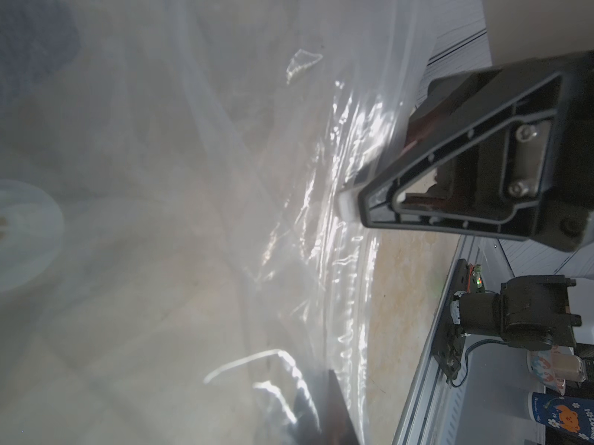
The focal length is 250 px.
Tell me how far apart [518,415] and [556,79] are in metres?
0.733

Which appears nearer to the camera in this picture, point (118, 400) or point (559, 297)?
point (118, 400)

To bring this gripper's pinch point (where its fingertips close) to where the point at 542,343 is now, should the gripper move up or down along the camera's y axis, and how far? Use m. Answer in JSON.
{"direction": "down", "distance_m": 0.089}

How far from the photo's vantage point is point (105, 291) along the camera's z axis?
15.7 cm

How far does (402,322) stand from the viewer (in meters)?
0.336

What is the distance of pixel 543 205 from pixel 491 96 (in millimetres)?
48

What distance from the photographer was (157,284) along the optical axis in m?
0.174

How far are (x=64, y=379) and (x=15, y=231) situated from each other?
0.079 meters

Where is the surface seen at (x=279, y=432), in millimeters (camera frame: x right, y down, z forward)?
(-14, 161, 200)

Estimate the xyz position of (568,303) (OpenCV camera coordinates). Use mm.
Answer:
(332, 92, 285)

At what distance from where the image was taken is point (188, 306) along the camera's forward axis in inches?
7.21

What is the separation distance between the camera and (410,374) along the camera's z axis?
326mm

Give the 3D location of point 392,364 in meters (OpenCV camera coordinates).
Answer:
(0.123, 0.170, 0.309)

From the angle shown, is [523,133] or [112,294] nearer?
[523,133]

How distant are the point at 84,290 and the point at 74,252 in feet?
0.072

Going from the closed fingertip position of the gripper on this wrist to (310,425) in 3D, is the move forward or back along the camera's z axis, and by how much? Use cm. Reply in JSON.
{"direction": "back", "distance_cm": 2.8}

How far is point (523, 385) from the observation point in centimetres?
55.3

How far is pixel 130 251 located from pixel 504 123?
0.207 metres

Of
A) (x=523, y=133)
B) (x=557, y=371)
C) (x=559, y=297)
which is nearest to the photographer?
(x=523, y=133)

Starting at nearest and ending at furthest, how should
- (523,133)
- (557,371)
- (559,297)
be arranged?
(523,133)
(559,297)
(557,371)

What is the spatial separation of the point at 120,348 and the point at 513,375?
2.444 ft

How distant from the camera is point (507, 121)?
8.5cm

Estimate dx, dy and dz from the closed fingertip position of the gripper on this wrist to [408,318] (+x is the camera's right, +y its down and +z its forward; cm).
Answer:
(15.6, 7.6, 25.3)

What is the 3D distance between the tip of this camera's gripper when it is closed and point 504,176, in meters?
0.108

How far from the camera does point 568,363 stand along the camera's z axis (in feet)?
1.768

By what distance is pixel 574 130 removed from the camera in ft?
0.285

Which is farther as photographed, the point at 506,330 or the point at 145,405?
the point at 506,330
